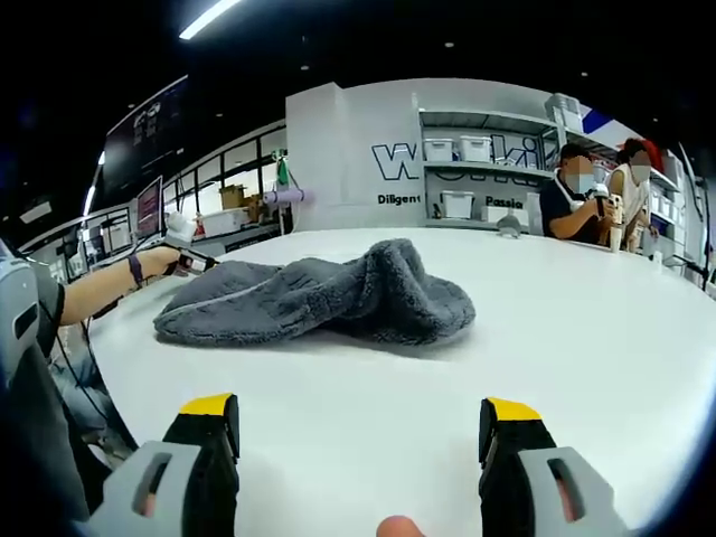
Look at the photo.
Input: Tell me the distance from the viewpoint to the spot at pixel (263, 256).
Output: approximately 71.8 centimetres
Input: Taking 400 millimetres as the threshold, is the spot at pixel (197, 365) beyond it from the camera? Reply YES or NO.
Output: NO
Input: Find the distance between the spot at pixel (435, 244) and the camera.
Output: approximately 70.9 centimetres
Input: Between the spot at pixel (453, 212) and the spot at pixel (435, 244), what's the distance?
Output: approximately 170.7 centimetres
